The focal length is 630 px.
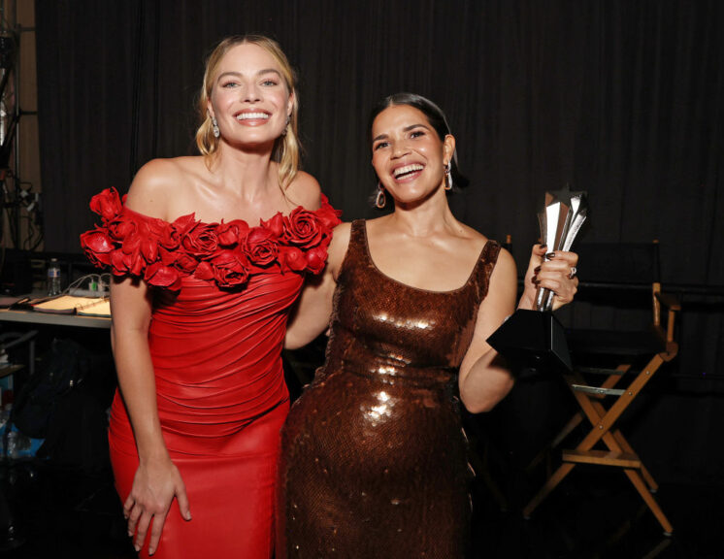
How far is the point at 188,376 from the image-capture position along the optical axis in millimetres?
1562

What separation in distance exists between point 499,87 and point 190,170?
3.12m

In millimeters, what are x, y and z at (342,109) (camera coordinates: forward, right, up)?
(4527, -142, 1217)

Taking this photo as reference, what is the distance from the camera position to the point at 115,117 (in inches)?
200

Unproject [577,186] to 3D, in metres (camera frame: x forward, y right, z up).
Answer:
(4.10, 1.40, 0.60)

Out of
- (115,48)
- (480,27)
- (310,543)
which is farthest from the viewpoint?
(115,48)

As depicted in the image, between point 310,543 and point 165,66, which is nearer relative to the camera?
point 310,543

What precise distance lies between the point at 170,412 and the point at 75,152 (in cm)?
428

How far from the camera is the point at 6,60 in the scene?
1.93 metres

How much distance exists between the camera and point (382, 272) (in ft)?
5.07

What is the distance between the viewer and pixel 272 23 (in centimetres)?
465

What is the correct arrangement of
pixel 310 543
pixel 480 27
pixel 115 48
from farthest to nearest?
pixel 115 48
pixel 480 27
pixel 310 543

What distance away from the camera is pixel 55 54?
5145 mm

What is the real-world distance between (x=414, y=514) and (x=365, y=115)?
345 cm

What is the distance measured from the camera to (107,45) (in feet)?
16.6

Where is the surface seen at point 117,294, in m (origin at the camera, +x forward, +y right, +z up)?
(1.49, -0.57, -0.04)

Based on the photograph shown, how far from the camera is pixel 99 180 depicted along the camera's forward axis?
5.17 meters

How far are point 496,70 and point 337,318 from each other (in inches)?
124

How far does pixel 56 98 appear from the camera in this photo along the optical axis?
17.0 feet

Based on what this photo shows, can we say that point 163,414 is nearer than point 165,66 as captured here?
Yes

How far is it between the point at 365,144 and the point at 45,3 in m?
2.96

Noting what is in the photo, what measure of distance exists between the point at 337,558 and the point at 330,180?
11.2 ft

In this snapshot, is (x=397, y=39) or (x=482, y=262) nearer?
(x=482, y=262)
